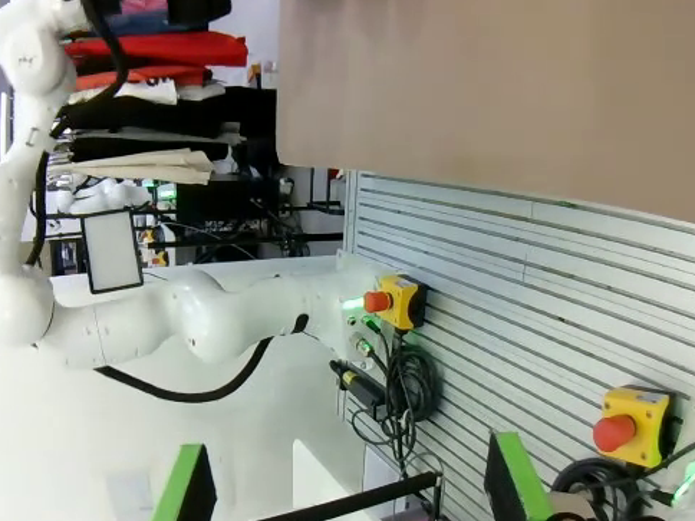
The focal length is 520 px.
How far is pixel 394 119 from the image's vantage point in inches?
28.66

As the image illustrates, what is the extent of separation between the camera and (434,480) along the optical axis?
2.344ft

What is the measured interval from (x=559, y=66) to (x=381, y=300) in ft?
1.715

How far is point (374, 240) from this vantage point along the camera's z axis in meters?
1.059

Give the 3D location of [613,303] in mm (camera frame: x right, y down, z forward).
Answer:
(325, 48, 582)

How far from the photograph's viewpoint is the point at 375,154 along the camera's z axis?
30.61 inches

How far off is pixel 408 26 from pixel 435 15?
0.063m

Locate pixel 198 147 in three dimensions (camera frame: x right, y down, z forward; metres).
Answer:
(-0.606, -0.472, 2.061)

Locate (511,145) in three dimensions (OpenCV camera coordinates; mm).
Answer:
(178, -126, 542)

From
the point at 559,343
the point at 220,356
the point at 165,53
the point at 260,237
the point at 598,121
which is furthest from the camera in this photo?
the point at 260,237

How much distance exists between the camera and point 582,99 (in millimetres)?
454

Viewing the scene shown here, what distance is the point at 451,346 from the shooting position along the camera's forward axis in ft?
2.850

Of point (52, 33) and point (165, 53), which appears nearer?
point (52, 33)

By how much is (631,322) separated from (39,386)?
1260 mm

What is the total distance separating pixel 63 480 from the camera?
1156 millimetres

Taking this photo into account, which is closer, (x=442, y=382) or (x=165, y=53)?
(x=442, y=382)

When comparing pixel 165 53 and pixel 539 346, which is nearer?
pixel 539 346

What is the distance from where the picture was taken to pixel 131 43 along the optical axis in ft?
5.878

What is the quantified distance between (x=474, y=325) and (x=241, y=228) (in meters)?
3.000

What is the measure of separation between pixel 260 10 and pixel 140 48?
5.970ft

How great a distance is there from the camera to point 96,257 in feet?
3.548

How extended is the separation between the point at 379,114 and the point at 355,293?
0.371 meters

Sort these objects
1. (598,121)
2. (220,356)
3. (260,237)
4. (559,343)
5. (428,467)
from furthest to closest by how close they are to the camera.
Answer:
1. (260,237)
2. (428,467)
3. (220,356)
4. (559,343)
5. (598,121)
